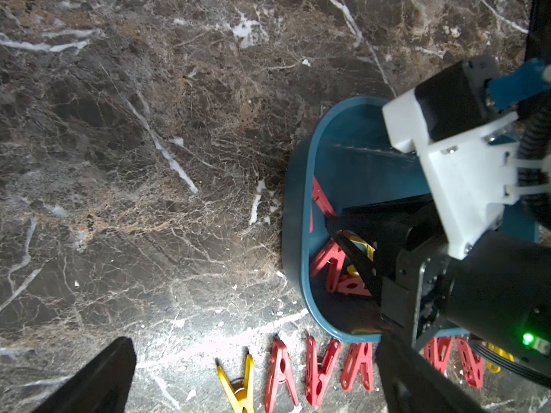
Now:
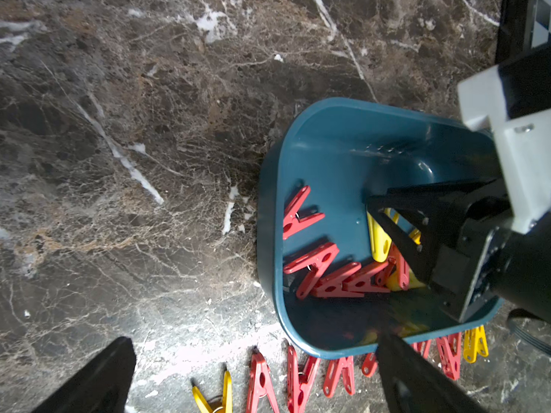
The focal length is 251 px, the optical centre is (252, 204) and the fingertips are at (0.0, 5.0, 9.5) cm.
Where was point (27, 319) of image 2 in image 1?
[76, 288]
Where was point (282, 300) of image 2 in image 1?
[308, 282]
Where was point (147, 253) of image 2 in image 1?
[181, 237]
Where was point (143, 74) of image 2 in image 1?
[184, 76]
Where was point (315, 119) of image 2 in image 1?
[338, 120]
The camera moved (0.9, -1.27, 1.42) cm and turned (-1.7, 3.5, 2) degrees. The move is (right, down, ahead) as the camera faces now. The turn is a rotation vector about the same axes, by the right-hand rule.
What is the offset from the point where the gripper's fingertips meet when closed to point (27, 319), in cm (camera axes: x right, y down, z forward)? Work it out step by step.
In image 1: (76, 288)
Lens distortion: small
Corrected for the turn = (76, 288) rotated by (1.7, -3.5, -2) degrees = (57, 290)
Parallax in x = 57 - 27 = 30 px
Pixels from centre = 57 - 252 = -195 px
Depth = (focal length * move right - pixels from centre * move ahead) / parallax = (251 * 0.9 - (-195) * 1.42) / 30 = (225.9 - (-276.9)) / 30 = 502.8 / 30 = 16.8 cm
Right of the camera: about -15.1 cm
Down from the camera: about 7.2 cm
Offset = (right, down, depth) - fingertips = (-15.1, 7.2, 16.8) - (0.0, 5.0, 9.5) = (-15.1, 2.2, 7.3) cm
Is that point where the fingertips would close? no
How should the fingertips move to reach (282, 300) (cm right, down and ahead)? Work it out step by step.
In image 1: (308, 282)
Lens distortion: small
Corrected for the turn = (308, 282) rotated by (1.7, -3.5, -2) degrees = (294, 271)
Parallax in y = 271 - 300 = -29 px
Pixels from centre = 271 - 204 = 67 px
Depth = (focal length * move down - pixels from centre * move ahead) / parallax = (251 * (-1.27) - 67 * 1.42) / (-29) = (-318.77 - 95.14) / (-29) = -413.91 / (-29) = 14.3 cm
Right of the camera: about 1.7 cm
Down from the camera: about 5.1 cm
Offset = (right, down, depth) - fingertips = (1.7, 5.1, 14.3) - (0.0, 5.0, 9.5) = (1.7, 0.1, 4.8) cm
Is that point where the fingertips would close? no
